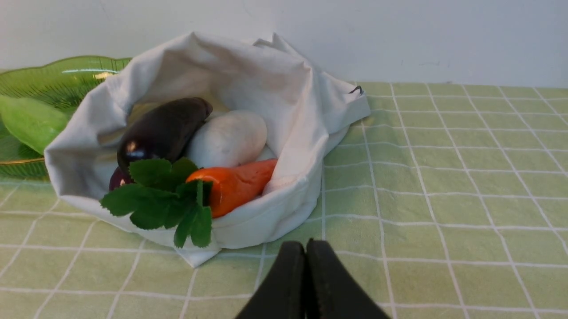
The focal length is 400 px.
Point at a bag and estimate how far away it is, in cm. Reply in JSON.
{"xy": [257, 75], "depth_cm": 37.5}
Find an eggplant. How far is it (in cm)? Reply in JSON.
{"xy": [156, 138], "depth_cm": 30.2}
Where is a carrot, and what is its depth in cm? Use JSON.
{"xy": [241, 180], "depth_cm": 30.9}
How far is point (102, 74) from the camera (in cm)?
51.9
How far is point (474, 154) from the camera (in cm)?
45.1
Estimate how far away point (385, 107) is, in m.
0.53
